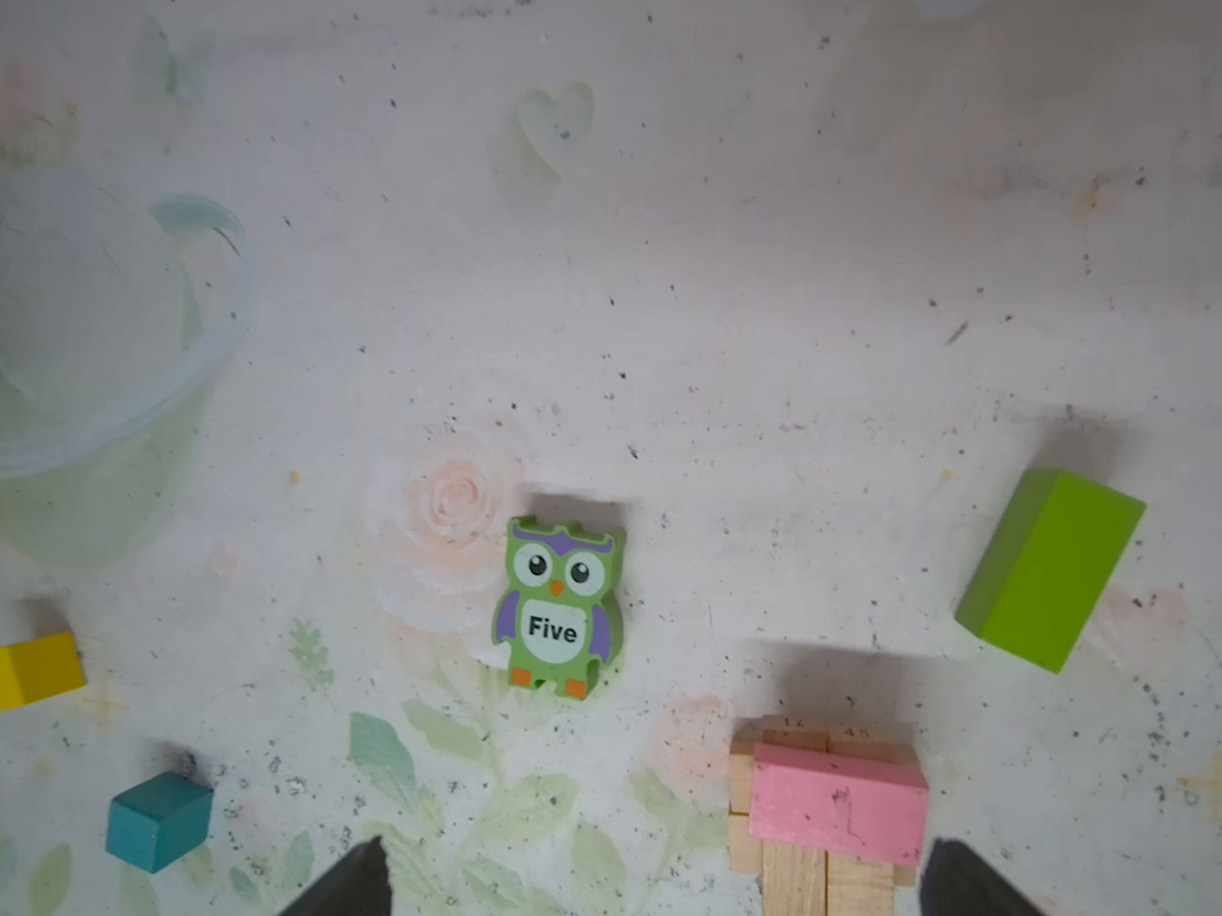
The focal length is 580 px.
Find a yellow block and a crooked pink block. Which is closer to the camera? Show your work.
Yellow block: at (25, 673), depth ~ 30.0 cm
Crooked pink block: at (849, 806), depth ~ 20.4 cm
Comparison: 20.4 < 30.0
Answer: crooked pink block
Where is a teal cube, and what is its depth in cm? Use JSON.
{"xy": [163, 813], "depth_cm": 29.5}
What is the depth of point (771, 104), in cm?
22.6
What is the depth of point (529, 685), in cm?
25.3
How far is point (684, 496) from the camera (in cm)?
24.9
